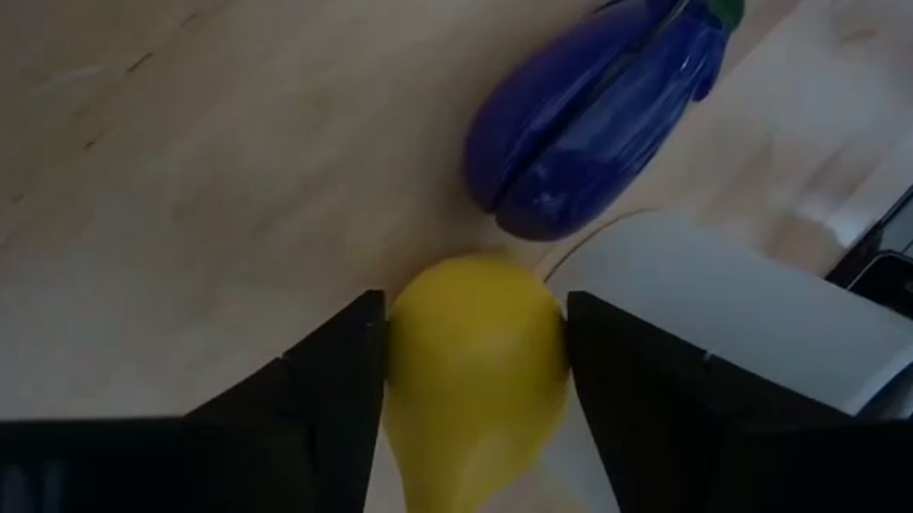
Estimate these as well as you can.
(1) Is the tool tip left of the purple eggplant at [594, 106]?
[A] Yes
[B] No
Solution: A
